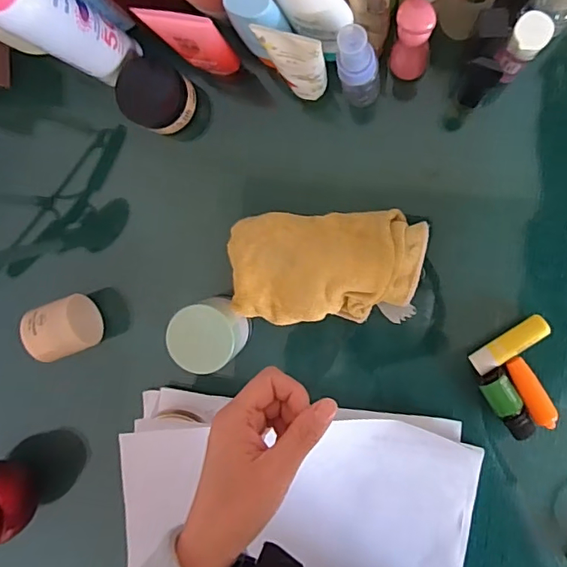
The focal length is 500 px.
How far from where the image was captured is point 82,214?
1.106 meters

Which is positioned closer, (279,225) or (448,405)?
(279,225)

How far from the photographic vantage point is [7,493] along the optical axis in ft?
1.551

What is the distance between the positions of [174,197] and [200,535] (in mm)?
978

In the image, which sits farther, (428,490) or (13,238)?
(13,238)

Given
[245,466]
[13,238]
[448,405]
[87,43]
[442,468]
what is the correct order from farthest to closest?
[13,238] → [448,405] → [442,468] → [87,43] → [245,466]

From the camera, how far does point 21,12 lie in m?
0.329

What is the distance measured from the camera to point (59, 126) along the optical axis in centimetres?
94.3

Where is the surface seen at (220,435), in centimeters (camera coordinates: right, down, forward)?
(-3.7, 9.2, 31.1)

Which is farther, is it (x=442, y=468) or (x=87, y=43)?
(x=442, y=468)

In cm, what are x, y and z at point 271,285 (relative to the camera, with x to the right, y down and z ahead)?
(-0.9, 0.1, 42.7)

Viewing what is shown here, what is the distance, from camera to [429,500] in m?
0.441

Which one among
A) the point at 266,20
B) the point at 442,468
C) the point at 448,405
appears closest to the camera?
the point at 266,20

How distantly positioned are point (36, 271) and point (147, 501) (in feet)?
2.642

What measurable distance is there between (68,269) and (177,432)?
0.813m

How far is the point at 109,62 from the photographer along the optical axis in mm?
415

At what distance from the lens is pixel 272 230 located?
417 millimetres

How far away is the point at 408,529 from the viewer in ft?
1.479

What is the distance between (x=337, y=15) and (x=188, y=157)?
86.6cm

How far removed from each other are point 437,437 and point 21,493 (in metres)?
0.381

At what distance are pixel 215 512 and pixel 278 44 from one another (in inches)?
11.43

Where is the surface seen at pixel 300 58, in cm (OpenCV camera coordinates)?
(1.2, -15.0, 32.6)

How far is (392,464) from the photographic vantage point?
1.463ft
